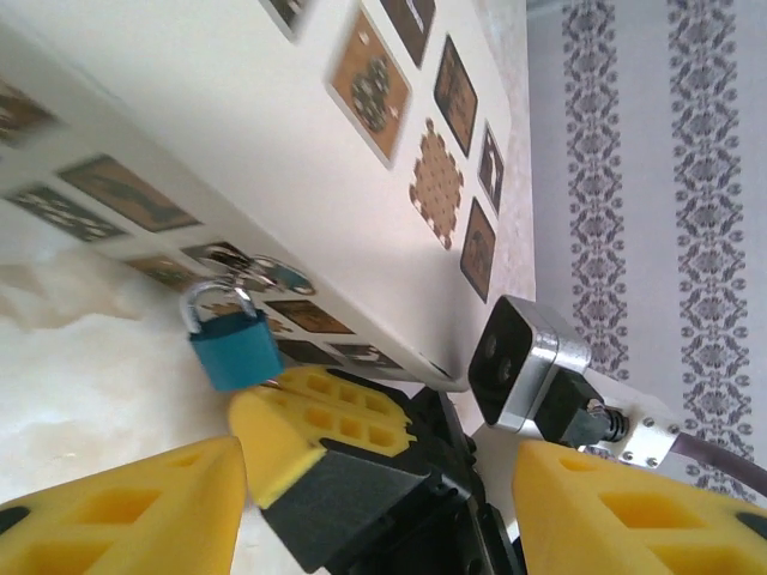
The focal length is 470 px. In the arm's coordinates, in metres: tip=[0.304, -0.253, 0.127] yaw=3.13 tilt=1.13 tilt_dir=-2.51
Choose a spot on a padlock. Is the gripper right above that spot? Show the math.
Padlock: pixel (235, 347)
Where the gripper would land: (77, 416)
Gap right in the picture ≈ 0.023 m
Gap up in the picture ≈ 0.023 m
Picture right, in the arm's axes = (cos(yaw), sin(yaw)) = (cos(3.13), sin(3.13)) = (-1.000, 0.012)
Picture up, in the arm's axes = (-sin(yaw), cos(yaw)) = (-0.012, -1.000)
Move = gap right × picture right + gap up × picture up = 0.023 × (-1.000, 0.012) + 0.023 × (-0.012, -1.000) = (-0.023, -0.023) m
Target = tip + move = (0.304, -0.253) + (-0.023, -0.023) = (0.281, -0.276) m
Length of the move = √((-0.023)² + (-0.023)²) = 0.033 m
Lined up (within 0.02 m)? 0.033 ≥ 0.02, so no
